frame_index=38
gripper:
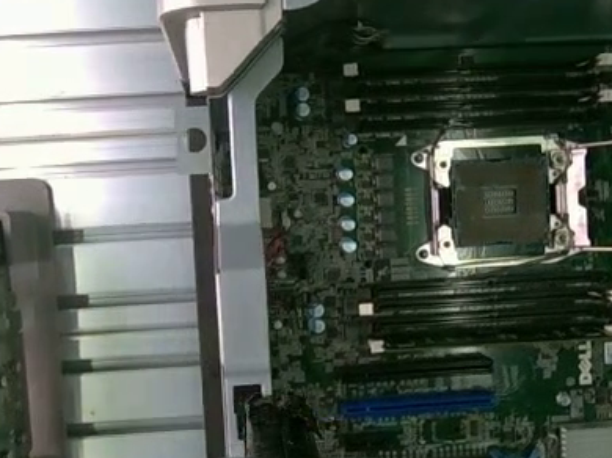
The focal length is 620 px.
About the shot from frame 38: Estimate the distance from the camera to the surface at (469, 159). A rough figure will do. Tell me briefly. 371 mm from the camera.
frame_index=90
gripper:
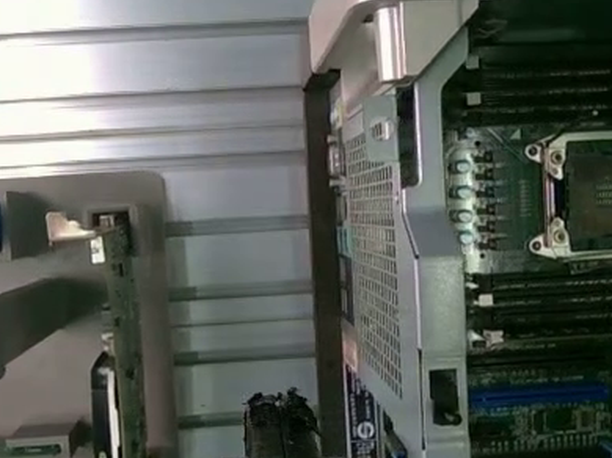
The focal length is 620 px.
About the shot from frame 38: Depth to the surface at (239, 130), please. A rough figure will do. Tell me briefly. Around 224 mm.
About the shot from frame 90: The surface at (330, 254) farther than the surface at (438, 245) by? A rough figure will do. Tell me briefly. The gap is 145 mm.
